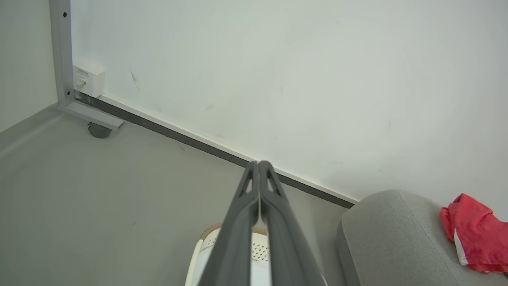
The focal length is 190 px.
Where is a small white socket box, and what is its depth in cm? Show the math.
Position in the image: (88, 80)
Endpoints: (84, 93), (91, 64)
Size in pixels = √((91 - 84)² + (93 - 64)²) = 30 px
Physical size ≈ 10.0 cm
Depth = focal length · physical size / size in pixels = 190 · 10.0 / 30 = 63.3 cm
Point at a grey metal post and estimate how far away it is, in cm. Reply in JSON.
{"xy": [60, 51], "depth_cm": 46.9}
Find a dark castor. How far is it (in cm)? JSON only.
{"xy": [98, 130], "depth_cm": 60.4}
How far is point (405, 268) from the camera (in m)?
0.45
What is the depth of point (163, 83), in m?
0.66
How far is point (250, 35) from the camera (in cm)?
56.4
